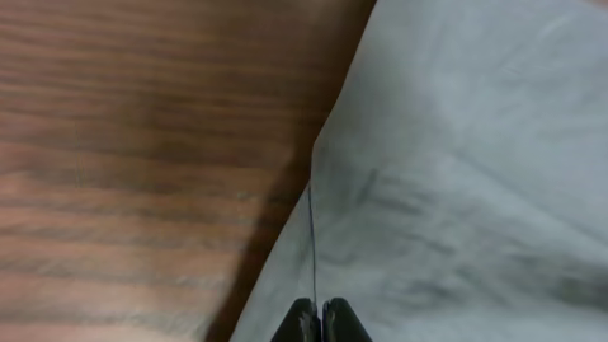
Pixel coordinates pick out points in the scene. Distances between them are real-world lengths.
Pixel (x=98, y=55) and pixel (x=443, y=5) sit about 5.7 in from each other.
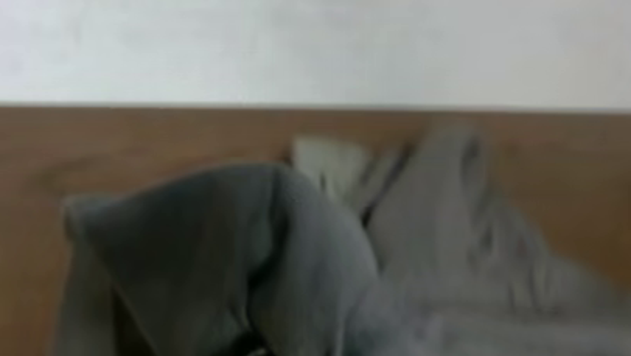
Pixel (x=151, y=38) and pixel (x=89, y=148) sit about 4.7 in from each other.
